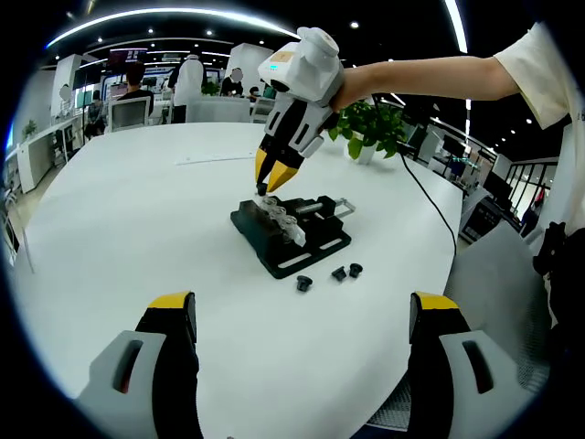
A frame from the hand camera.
Which sits closer to the camera, the spot at (367, 370) or the spot at (154, 160), in this frame?

the spot at (367, 370)

Now determine: the spot at (350, 223) or the spot at (275, 371), which is farther from the camera?

the spot at (350, 223)

Would you say the spot at (333, 289) lies more than 10 centimetres from where the camera is? (yes/no)

yes

